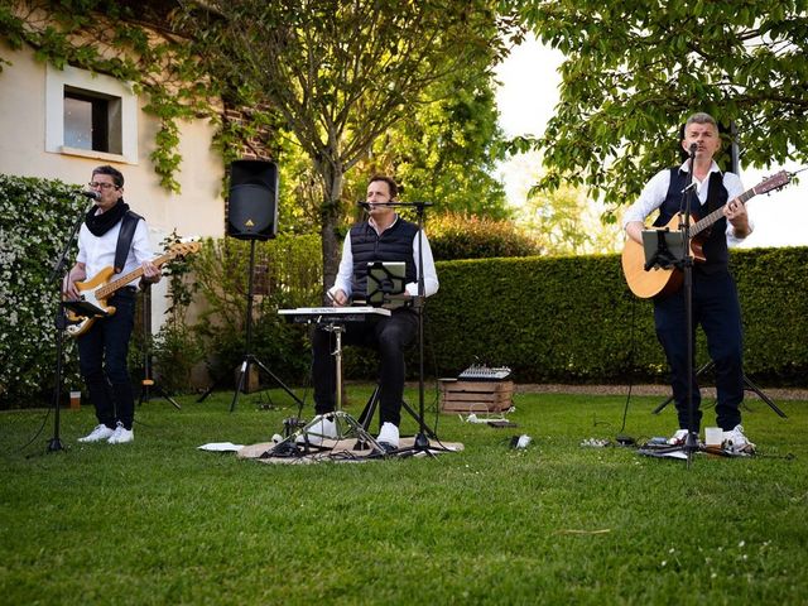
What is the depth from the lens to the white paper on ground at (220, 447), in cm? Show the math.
Edge pixels: (198, 446), (243, 447)
Actual span across the view ≈ 30.6 cm
Span in pixels = √((243 − 198)² + (447 − 446)²) = 45 px
Focal length ≈ 840 px
Depth = focal length × actual span ÷ span in pixels = 840 × 30.6 ÷ 45 = 571.2 cm
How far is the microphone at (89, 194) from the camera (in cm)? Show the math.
Edge pixels: (76, 192), (99, 197)
Actual span across the view ≈ 16.9 cm
Span in pixels = √((99 − 76)² + (197 − 192)²) = 24 px
Depth = focal length × actual span ÷ span in pixels = 840 × 16.9 ÷ 24 = 591.5 cm
